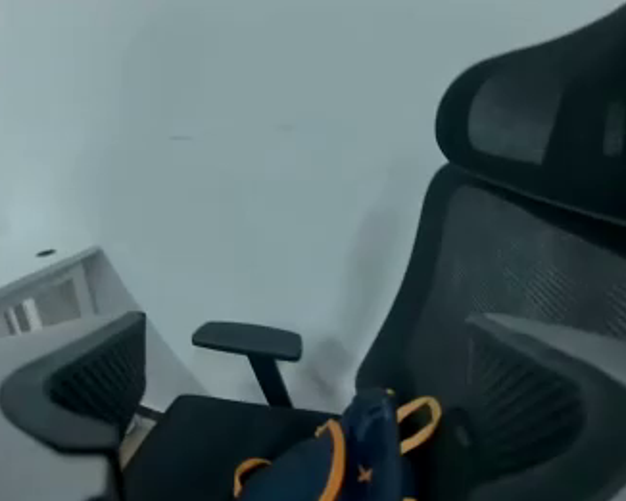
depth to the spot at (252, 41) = 0.51 m
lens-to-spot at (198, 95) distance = 0.57 m
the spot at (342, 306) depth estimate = 0.71 m
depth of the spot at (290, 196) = 0.63 m
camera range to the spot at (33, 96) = 0.63 m
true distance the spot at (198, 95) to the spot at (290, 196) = 0.33 m
